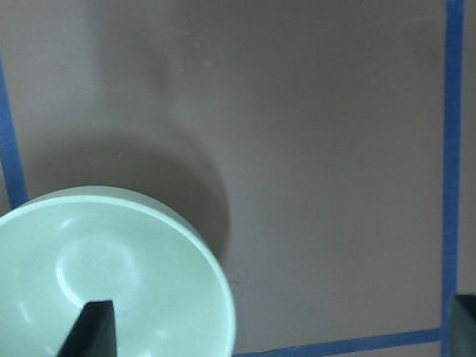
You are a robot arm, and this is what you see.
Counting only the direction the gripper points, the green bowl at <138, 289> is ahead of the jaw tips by 0.138 meters.
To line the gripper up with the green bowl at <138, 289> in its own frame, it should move 0.068 meters left and 0.057 meters down.
